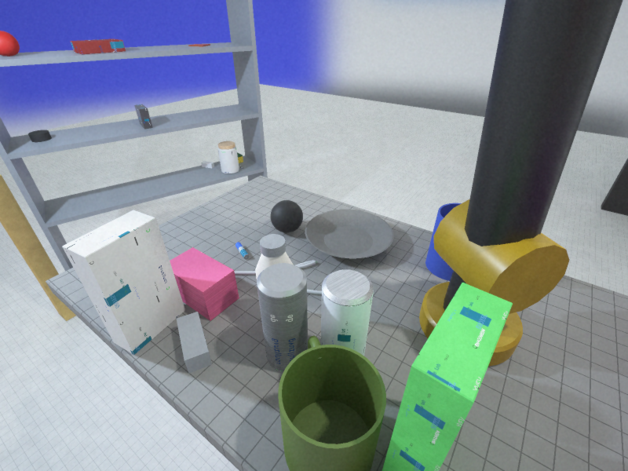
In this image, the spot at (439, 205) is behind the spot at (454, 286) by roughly 189 centimetres.
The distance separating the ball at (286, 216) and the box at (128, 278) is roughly 30 centimetres.
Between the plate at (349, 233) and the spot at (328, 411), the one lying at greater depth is the plate at (349, 233).
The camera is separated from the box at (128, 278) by 38 centimetres.
